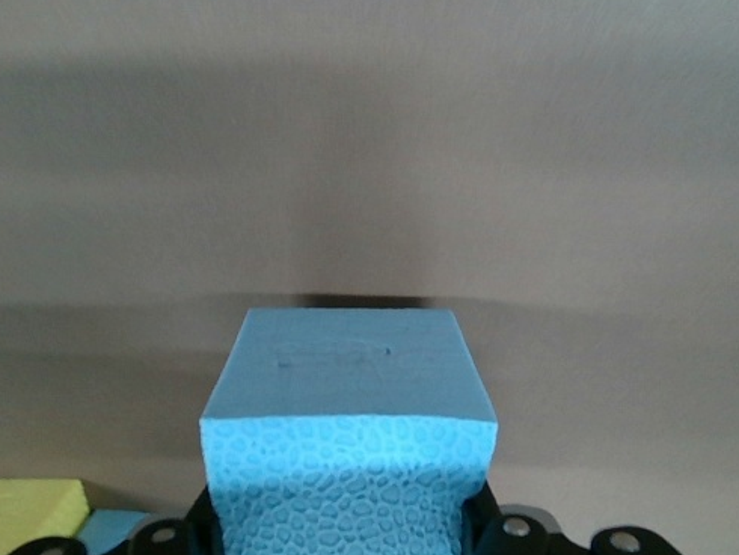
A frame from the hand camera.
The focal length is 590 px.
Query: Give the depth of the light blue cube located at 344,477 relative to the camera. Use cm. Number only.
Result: 12.1
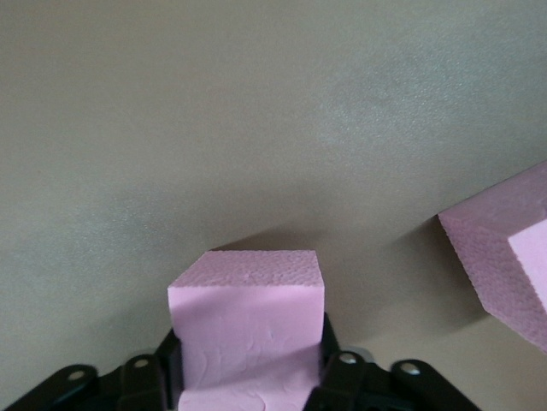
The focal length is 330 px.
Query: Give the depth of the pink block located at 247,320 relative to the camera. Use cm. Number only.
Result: 12.4
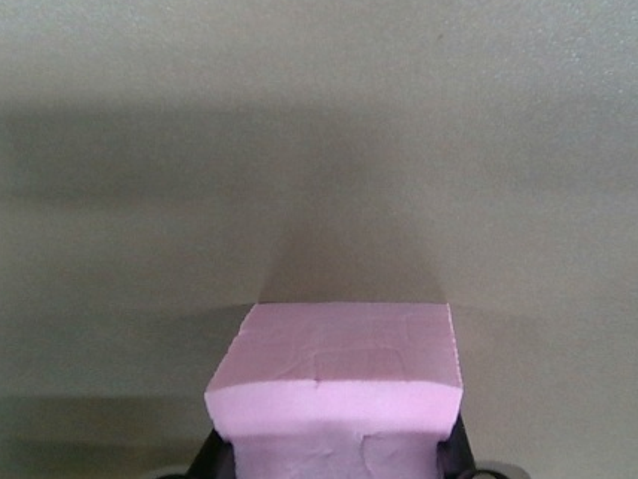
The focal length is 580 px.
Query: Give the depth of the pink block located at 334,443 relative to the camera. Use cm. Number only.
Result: 13.7
